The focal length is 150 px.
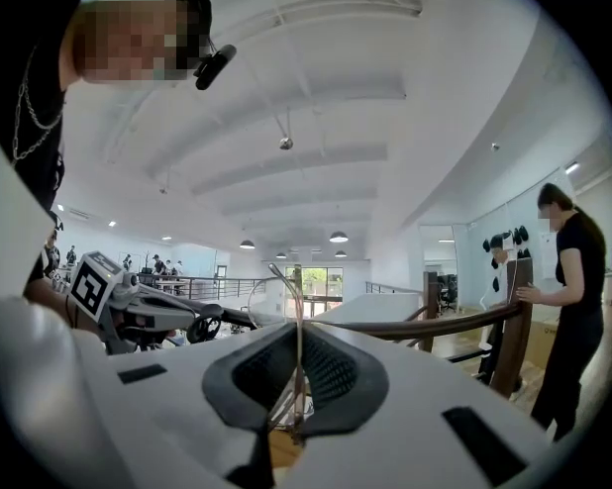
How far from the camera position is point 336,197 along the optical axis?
4251 mm

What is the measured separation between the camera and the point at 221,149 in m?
2.548

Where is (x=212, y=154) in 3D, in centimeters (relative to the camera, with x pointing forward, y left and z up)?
(263.8, 200.6, 194.9)

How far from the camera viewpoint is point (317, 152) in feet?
9.354

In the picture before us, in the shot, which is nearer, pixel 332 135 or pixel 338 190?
pixel 332 135

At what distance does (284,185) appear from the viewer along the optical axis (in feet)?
12.502

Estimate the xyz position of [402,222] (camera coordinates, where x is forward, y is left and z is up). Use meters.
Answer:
(2.380, -1.705, 0.399)

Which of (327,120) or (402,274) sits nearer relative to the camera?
(327,120)

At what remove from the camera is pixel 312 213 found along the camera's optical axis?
514.2 cm

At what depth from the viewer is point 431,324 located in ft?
1.685

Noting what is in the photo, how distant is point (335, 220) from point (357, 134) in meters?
3.392

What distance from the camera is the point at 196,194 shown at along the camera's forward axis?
13.147 feet

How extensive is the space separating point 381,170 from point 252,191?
344.9cm

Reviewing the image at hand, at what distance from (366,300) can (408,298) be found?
2.011ft

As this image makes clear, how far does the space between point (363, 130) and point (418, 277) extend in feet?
9.805

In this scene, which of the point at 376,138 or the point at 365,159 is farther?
the point at 365,159

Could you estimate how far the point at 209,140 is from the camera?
2.227m
